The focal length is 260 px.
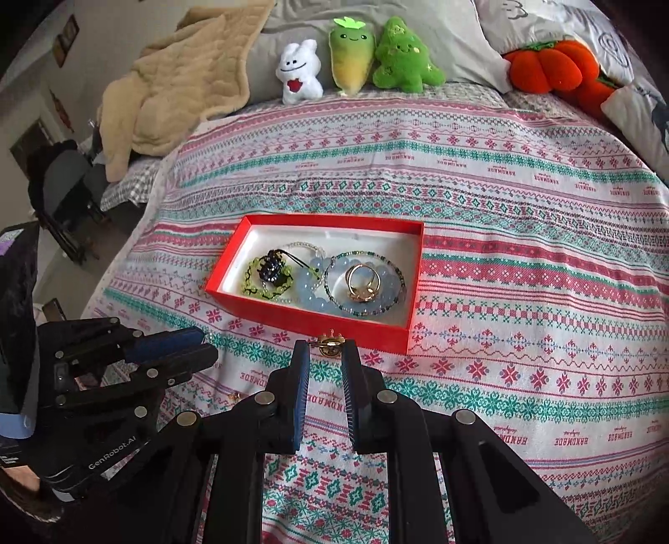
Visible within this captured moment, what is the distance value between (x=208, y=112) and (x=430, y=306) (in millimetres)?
737

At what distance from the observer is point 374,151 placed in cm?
33.2

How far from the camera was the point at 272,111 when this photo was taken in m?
0.446

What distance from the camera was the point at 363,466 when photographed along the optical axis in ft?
0.509

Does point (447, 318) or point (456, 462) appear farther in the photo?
point (447, 318)

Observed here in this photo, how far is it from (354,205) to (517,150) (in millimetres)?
258

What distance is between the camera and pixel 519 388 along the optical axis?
0.468 ft

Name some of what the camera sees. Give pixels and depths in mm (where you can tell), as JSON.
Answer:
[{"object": "beige blanket", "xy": [180, 75]}, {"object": "green beaded bracelet", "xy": [261, 290]}, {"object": "red box", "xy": [293, 312], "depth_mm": 188}]

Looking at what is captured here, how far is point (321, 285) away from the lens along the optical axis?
0.673ft

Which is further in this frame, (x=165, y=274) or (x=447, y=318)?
(x=165, y=274)

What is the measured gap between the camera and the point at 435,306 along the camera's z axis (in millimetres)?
211

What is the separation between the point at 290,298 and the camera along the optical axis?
0.692ft

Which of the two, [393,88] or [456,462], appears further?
[393,88]

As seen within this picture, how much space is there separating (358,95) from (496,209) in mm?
465

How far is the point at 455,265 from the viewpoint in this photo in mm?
224

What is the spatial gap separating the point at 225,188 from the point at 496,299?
1.326ft

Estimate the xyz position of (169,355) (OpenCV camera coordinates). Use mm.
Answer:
(-96, 44, 131)

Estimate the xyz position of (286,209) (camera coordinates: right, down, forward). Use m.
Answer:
(-0.052, -0.093, 0.312)
